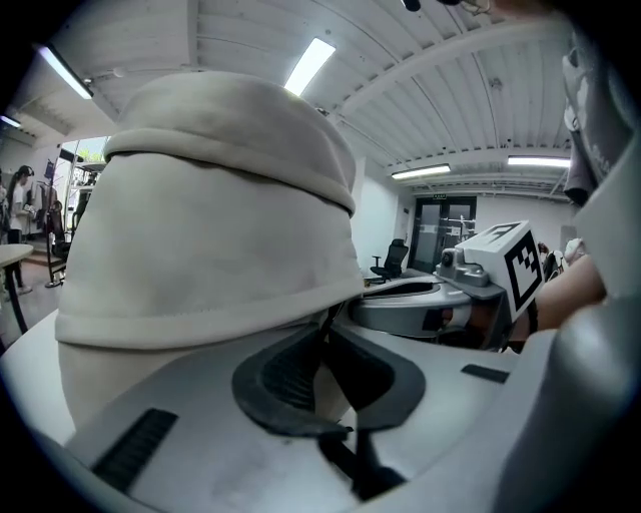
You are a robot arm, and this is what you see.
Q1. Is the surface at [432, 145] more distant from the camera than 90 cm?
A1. yes

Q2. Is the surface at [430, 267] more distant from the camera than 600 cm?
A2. no

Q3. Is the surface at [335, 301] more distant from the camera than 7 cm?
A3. yes

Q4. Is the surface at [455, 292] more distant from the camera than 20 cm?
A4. no

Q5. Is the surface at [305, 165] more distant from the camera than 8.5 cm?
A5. yes

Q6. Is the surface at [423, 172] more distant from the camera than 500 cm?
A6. no

